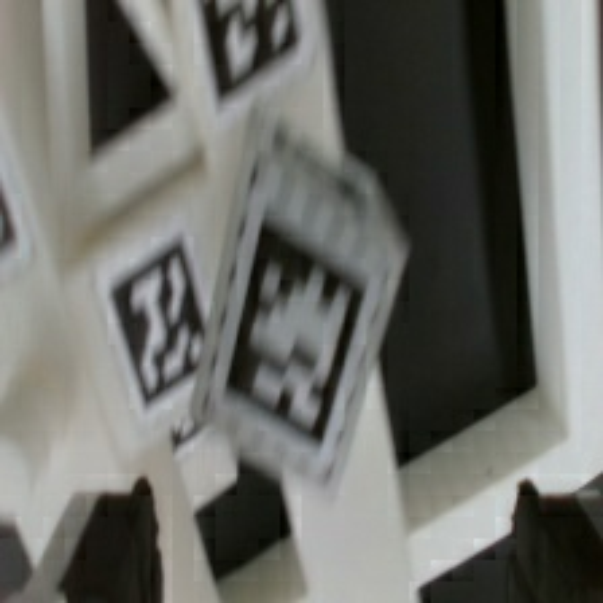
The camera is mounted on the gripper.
- Estimate how far from the lens the spot at pixel (127, 394) is. Give it in millimetres. Roughly is fine. Number only.
= 116
- How far from the camera would you say the spot at pixel (475, 249) is, in millimetres? Roughly is fine. Number only.
= 216
- Depth of the spot at pixel (545, 445) from the viewer, in millimetres? Roughly is fine. Number only.
= 212
- what depth is the spot at pixel (345, 493) at
Give it in millimetres. Roughly is fine. Number only.
= 123
